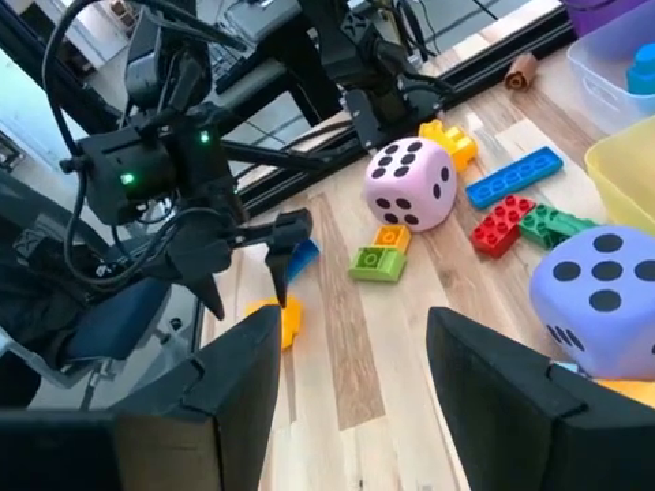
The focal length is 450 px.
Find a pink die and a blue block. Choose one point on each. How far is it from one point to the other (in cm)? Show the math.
Pink die: at (410, 172), depth ≈ 46.3 cm
Blue block: at (539, 164), depth ≈ 46.6 cm
Offset in the image plane ≈ 13.8 cm
Depth offset = 46.6 - 46.3 = 0.3 cm
Total distance = sqrt(offset in the image plane^2 + depth offset^2) = sqrt(13.8^2 + 0.3^2) = 13.8 cm
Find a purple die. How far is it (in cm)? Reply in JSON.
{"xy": [618, 292], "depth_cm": 27.3}
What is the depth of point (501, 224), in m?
0.433
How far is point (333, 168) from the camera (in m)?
0.688
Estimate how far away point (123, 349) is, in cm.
134.3
